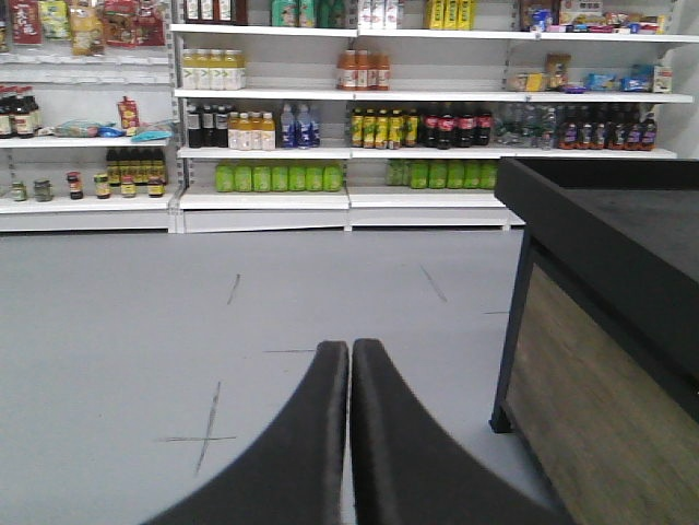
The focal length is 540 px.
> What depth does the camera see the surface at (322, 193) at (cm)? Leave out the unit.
298.2
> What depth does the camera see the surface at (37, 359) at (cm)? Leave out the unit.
172.8
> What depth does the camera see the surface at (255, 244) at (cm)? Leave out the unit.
267.3
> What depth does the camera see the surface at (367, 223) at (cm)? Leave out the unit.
287.1
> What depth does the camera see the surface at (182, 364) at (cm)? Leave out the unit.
171.6
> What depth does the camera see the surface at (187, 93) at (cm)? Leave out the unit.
263.1
